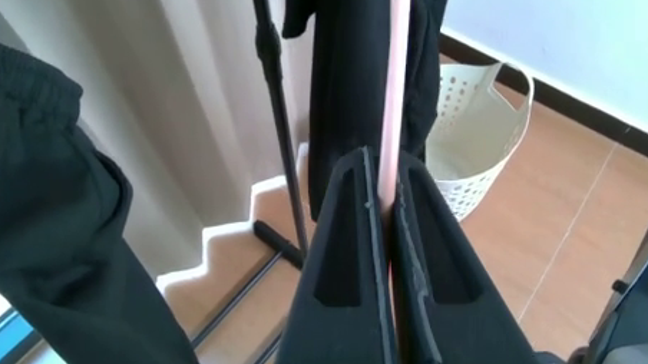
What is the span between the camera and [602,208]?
4.304 feet

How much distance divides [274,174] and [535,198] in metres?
0.774

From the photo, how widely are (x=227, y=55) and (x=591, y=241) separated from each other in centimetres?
108.2

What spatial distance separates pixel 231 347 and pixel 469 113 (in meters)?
0.895

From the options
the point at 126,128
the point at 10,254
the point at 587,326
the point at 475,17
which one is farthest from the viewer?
the point at 475,17

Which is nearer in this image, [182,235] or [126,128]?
[126,128]

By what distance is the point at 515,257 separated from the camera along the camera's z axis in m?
1.253

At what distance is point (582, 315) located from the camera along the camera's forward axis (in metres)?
1.158

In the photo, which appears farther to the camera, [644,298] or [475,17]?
[475,17]

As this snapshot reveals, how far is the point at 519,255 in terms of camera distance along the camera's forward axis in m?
1.255

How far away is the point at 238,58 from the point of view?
37.47 inches

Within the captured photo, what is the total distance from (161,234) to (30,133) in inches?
31.34

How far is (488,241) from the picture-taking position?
50.44 inches

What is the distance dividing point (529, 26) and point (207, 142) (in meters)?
1.003

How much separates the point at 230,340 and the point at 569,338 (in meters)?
0.854

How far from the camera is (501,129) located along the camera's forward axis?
1.217 m

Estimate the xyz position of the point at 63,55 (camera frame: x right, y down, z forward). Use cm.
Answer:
(-37.2, -18.3, 68.0)

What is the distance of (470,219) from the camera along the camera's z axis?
131.6cm

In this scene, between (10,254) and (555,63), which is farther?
(555,63)

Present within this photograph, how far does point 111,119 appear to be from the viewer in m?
0.820

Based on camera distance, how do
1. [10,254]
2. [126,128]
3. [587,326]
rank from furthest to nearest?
1. [587,326]
2. [126,128]
3. [10,254]

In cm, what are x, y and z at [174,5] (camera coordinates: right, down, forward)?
(-24.6, -29.3, 77.5)

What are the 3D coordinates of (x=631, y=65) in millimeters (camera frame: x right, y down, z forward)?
(843, -321, 1225)
